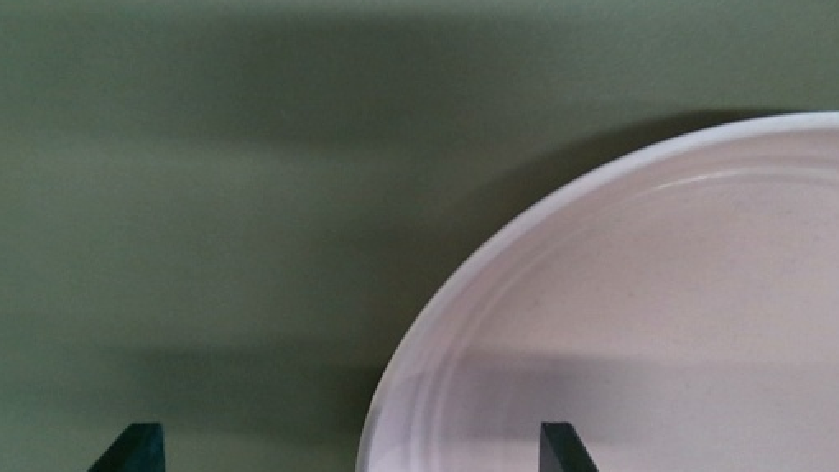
Question: To move the pink plate at 701,303 away from the middle of the image, do I slide it right or left?
Answer: Right.

Question: To grab the pink plate at 701,303, should the gripper move toward the right or left side of the image?
Answer: Right.

